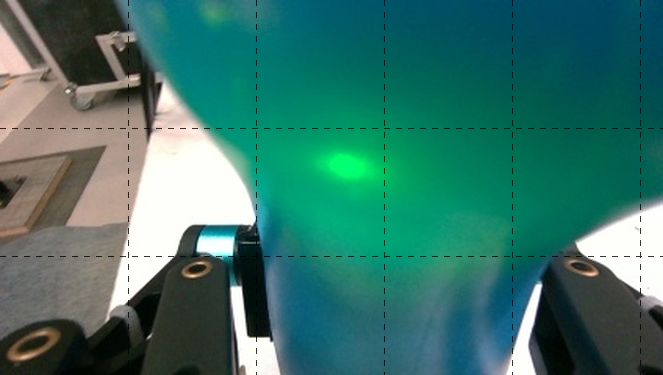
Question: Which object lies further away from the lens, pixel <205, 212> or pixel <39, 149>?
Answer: Pixel <39, 149> is farther.

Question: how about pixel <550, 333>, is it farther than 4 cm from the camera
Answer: yes

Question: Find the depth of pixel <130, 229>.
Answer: It's 21.9 cm away.

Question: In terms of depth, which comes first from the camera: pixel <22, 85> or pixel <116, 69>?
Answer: Pixel <116, 69> is in front.

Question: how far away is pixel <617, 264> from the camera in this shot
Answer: It's 17.7 cm away.

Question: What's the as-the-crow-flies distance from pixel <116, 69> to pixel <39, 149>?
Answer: Looks like 48.2 cm.

